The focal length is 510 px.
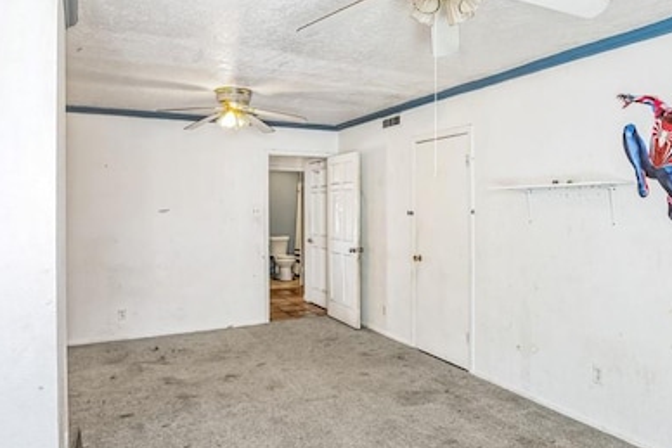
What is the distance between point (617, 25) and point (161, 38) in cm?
259

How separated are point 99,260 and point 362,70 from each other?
331 cm

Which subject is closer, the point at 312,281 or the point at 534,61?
the point at 534,61

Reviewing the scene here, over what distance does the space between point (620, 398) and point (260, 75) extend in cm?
322

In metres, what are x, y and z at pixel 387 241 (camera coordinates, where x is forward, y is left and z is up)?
(5.40, -0.54, -0.17)

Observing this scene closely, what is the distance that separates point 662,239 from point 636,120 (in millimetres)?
687

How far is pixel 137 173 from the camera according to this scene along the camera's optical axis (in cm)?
534

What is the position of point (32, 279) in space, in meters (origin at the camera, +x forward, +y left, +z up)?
(1.74, 1.00, -0.18)

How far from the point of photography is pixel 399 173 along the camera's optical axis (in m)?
5.14

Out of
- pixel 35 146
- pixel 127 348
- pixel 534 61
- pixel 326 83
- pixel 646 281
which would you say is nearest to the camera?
pixel 35 146

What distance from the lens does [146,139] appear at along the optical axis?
537 cm

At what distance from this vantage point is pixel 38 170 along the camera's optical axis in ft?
5.68

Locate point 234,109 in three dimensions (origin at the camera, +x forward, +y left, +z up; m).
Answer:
(4.24, 0.83, 0.95)

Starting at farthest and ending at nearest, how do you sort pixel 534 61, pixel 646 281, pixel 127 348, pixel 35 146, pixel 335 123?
1. pixel 335 123
2. pixel 127 348
3. pixel 534 61
4. pixel 646 281
5. pixel 35 146

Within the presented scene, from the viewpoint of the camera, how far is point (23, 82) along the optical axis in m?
1.70

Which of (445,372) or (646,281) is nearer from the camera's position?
(646,281)

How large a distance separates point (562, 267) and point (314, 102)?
2745mm

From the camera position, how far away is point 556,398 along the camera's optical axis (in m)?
3.46

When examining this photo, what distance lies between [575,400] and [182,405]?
2.61 m

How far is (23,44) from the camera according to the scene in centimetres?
170

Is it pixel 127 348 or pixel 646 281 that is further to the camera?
pixel 127 348

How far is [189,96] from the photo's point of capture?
458 centimetres

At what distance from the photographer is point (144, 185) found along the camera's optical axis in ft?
17.6
